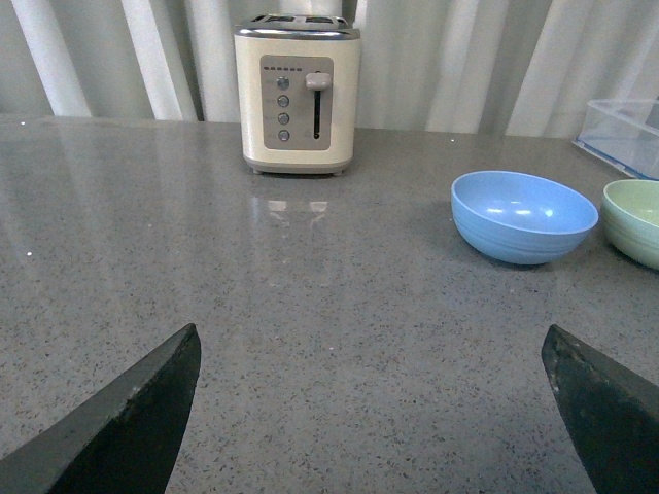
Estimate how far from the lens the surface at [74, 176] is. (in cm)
Approximately 56.5 centimetres
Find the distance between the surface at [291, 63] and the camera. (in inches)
Approximately 19.2 inches
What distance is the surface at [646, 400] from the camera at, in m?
Approximately 0.073 metres
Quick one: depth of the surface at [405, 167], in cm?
Approximately 64.1 centimetres
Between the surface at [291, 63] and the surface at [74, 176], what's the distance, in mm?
Approximately 340 millimetres
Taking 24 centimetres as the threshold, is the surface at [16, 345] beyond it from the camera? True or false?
True
